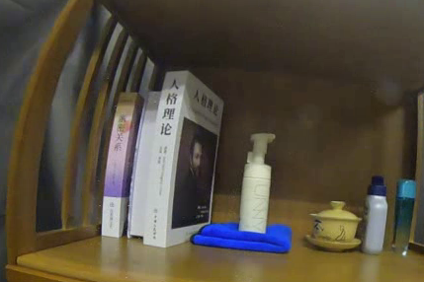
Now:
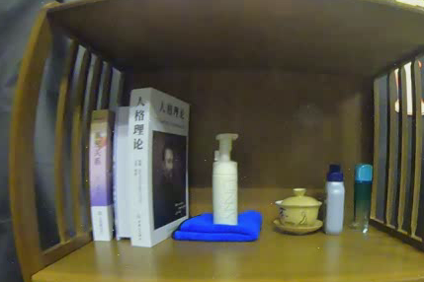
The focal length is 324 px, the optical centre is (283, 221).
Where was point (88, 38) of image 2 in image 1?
[128, 15]
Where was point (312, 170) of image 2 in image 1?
[348, 188]
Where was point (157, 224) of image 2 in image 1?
[175, 223]
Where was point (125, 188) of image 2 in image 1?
[144, 179]
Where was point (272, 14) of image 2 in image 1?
[325, 4]
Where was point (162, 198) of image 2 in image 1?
[184, 196]
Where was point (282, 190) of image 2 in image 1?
[316, 205]
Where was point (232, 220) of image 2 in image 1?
[261, 229]
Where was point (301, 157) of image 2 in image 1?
[337, 173]
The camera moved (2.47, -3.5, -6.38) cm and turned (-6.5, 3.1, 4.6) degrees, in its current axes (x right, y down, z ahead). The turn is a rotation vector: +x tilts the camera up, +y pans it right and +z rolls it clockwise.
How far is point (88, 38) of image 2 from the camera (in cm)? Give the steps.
Same point in image 1: (128, 15)
Lens distortion: too large to triangulate
Depth by eye ≈ 34.3 cm
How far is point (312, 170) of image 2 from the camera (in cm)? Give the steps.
Same point in image 1: (348, 188)
Lens distortion: too large to triangulate
Depth by eye ≈ 65.2 cm
